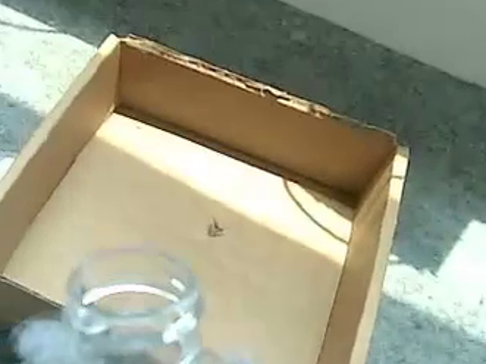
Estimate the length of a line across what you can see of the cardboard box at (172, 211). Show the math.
Actual size: about 15.4 cm
Edge pixels: (13, 166), (384, 272)
Size in pixels = sqrt((384 - 13)^2 + (272 - 166)^2) = 386 px
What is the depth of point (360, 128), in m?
0.315
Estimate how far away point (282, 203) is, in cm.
33.3
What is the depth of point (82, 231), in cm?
30.3
